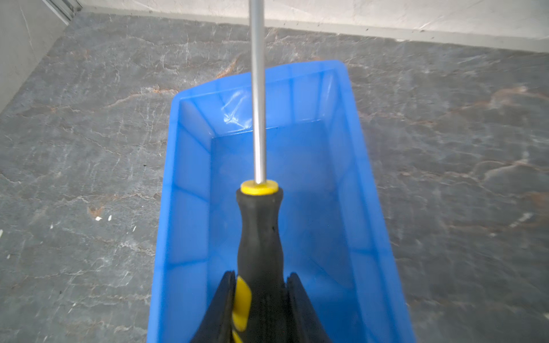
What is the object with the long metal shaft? It looks like a screwdriver.
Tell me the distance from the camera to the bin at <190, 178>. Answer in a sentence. The camera sees the bin at <190, 178> at a depth of 147 mm.
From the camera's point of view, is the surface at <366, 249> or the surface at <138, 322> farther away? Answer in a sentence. Between the surface at <366, 249> and the surface at <138, 322>, the one that lies farther from the camera is the surface at <138, 322>.
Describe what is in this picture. A gripper holds a tool with a black and yellow handle and a metal shaft above an open blue plastic container on a grey marbled surface.
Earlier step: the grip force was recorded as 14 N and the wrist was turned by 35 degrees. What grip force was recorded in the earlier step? The recorded grip force was 14 N.
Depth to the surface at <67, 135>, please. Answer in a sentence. The camera sees the surface at <67, 135> at a depth of 242 mm.
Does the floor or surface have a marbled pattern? Yes, it does.
